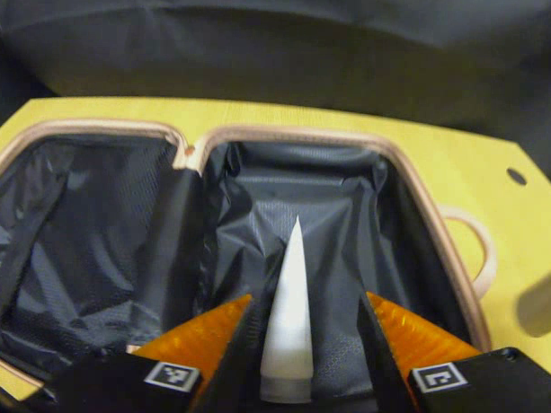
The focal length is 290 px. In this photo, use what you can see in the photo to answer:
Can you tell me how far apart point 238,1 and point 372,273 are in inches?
15.51

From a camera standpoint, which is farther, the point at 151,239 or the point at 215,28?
the point at 215,28

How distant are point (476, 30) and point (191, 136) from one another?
469mm

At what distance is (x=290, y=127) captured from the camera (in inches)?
11.29

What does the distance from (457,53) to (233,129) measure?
0.375 meters

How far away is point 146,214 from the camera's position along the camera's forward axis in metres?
0.213

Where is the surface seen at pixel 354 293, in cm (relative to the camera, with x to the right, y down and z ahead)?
(6.8, 8.9, 23.7)

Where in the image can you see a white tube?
[288, 329]

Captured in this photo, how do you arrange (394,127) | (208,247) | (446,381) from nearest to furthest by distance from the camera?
1. (446,381)
2. (208,247)
3. (394,127)

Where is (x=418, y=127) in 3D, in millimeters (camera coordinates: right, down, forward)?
(256, -159, 448)

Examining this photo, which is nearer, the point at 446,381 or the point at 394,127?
the point at 446,381

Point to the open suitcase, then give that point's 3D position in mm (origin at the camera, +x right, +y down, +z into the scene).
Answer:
(435, 212), at (141, 9, 225)

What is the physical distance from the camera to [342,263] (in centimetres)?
25.6

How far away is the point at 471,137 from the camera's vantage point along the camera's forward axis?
459 mm

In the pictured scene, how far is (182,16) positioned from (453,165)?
0.485m

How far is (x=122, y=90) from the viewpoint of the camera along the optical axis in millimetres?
371

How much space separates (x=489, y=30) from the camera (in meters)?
0.267

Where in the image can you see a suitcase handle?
[489, 265]

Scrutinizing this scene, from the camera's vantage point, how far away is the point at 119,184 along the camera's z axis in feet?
0.743

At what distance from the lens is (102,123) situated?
24.5cm
